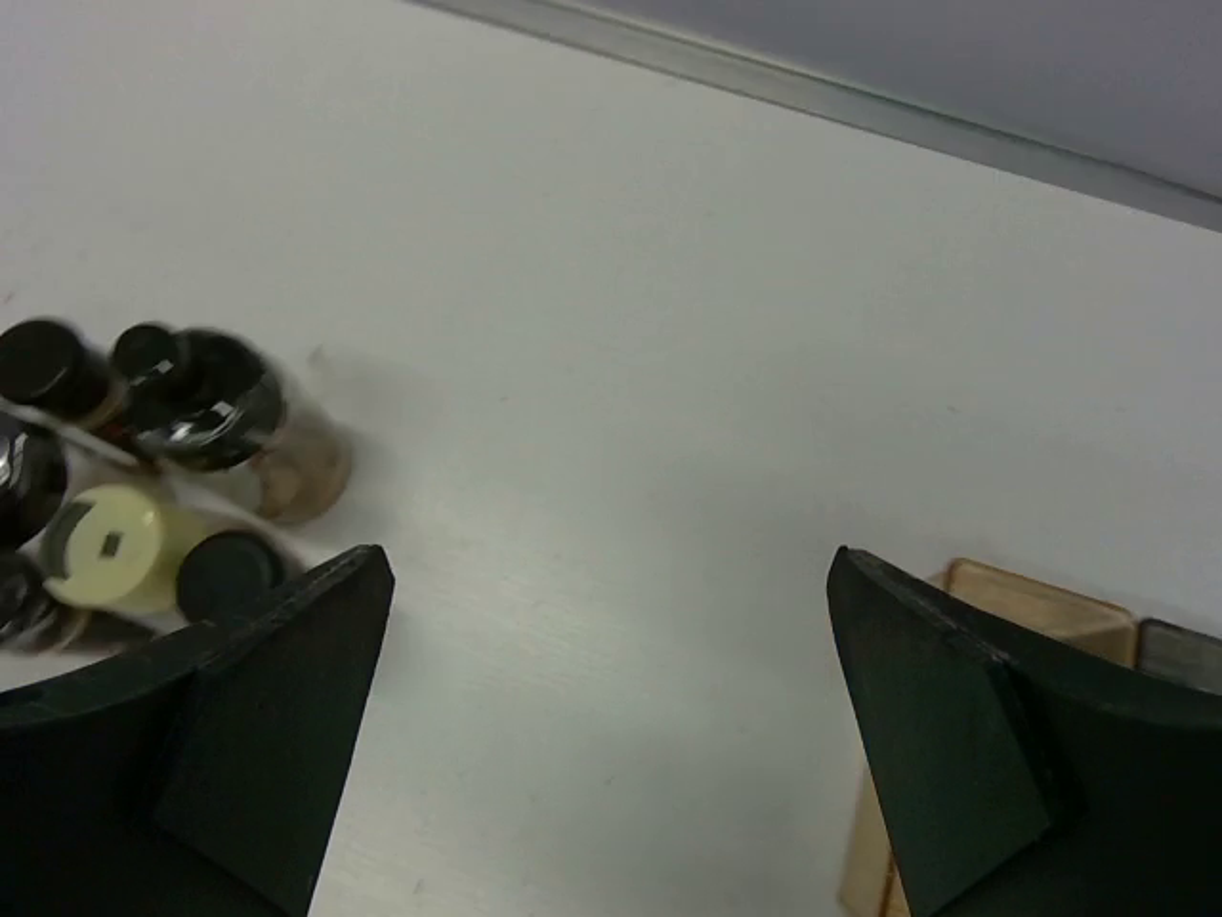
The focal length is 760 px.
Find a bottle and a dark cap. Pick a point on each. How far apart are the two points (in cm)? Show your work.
Bottle: pixel (218, 415), depth ≈ 29.2 cm
Dark cap: pixel (231, 568), depth ≈ 27.9 cm
Gap in the image plane ≈ 5.9 cm
Depth gap = 29.2 - 27.9 = 1.3 cm
Total distance = √(gap in the image plane² + depth gap²) = √(5.9² + 1.3²) = 6.0 cm
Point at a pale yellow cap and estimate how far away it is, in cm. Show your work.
Location: (117, 543)
Edges: (50, 524), (175, 576)
Span in pixels = √((175 - 50)² + (576 - 524)²) = 135 px
Physical span ≈ 5.2 cm
Depth = focal length · physical span / span in pixels = 760 · 5.2 / 135 = 29.3 cm
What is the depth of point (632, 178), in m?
0.454
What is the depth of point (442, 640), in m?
0.373
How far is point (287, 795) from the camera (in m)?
0.104
